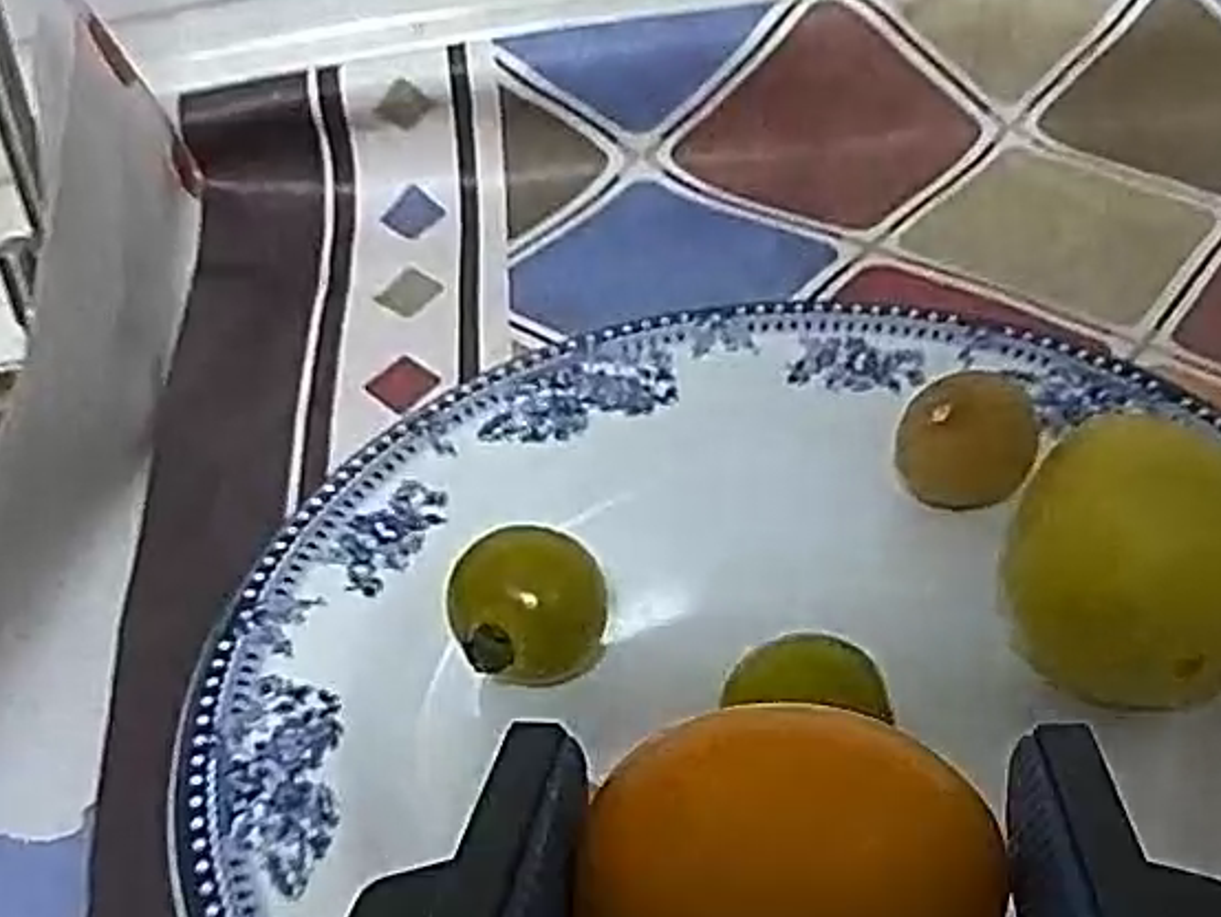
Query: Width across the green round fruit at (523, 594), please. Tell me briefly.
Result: 28 mm, roughly.
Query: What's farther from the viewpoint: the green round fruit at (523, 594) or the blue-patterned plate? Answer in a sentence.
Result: It would be the blue-patterned plate.
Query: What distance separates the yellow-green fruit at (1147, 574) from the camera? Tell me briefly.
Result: Depth: 210 mm.
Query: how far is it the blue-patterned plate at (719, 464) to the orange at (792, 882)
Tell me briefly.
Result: Best guess: 179 mm.
